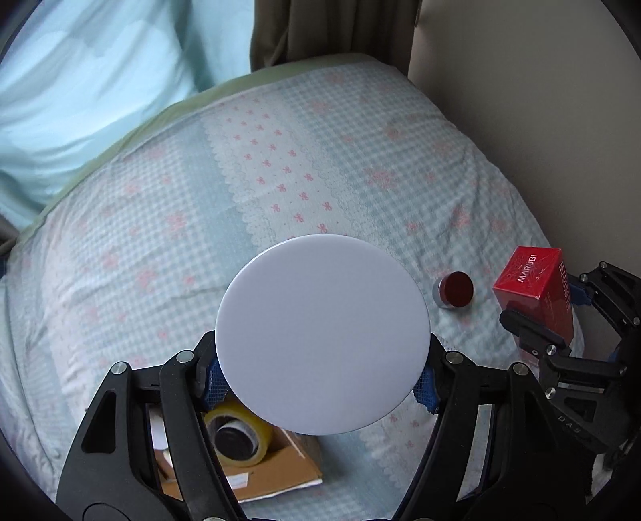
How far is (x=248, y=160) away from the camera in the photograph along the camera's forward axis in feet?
1.34

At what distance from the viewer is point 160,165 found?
1.338 feet

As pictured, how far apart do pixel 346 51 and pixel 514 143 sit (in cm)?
55.5

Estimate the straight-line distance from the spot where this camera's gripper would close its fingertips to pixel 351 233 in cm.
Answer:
25.0

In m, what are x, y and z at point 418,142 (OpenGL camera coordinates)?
(0.194, 0.204, -0.433)

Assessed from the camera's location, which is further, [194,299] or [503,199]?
[503,199]

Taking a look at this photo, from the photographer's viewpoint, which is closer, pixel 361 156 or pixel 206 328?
pixel 206 328

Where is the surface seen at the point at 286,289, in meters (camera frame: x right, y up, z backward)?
(-0.009, -0.012, -0.067)

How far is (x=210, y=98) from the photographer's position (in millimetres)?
467

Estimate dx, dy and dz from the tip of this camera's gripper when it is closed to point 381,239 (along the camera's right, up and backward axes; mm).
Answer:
(93, 43, -238)

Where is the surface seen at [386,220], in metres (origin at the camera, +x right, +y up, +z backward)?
(0.103, 0.039, -0.378)

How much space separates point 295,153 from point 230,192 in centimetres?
13.2

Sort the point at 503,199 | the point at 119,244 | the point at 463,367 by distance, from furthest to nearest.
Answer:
the point at 503,199, the point at 119,244, the point at 463,367

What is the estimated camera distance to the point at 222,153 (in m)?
0.41

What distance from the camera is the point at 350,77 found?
0.49 metres

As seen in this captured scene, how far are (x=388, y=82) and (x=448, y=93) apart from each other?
24.5cm

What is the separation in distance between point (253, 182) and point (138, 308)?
0.963 feet

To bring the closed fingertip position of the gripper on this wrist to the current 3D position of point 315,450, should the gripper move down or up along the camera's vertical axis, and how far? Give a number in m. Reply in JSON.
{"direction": "down", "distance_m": 0.219}

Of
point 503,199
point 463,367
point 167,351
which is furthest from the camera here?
point 503,199

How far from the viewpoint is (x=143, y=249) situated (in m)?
0.35

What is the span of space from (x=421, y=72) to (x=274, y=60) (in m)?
0.47

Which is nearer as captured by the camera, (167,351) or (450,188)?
(167,351)

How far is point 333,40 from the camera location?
53.9 centimetres

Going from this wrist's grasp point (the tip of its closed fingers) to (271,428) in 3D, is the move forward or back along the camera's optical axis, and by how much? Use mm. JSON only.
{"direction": "forward", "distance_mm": 132}

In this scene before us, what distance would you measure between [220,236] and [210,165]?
14.8 centimetres

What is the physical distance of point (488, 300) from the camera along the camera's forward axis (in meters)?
0.33

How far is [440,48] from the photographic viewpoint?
0.49 meters
